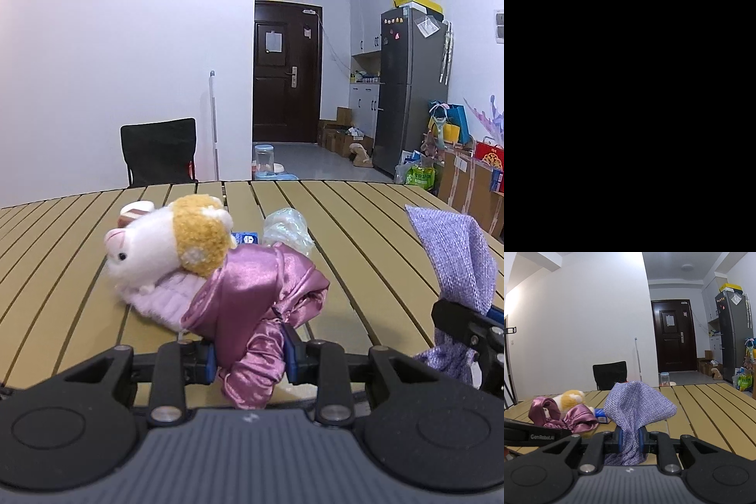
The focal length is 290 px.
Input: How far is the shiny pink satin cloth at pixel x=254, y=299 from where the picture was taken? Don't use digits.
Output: One hundred twenty-eight millimetres
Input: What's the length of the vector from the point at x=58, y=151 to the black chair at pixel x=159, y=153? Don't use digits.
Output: Nine hundred seventy-nine millimetres
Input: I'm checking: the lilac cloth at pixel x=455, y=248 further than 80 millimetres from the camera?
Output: Yes
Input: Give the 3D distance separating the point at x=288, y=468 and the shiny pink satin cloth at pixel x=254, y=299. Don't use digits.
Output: Eighty-eight millimetres
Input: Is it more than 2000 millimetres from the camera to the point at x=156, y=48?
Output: No
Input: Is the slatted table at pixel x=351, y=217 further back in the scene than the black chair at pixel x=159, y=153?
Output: No
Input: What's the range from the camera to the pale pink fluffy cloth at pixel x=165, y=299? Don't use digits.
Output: Two hundred forty-six millimetres
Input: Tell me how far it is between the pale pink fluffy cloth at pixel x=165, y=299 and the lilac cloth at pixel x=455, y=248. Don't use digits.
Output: Two hundred twenty-six millimetres
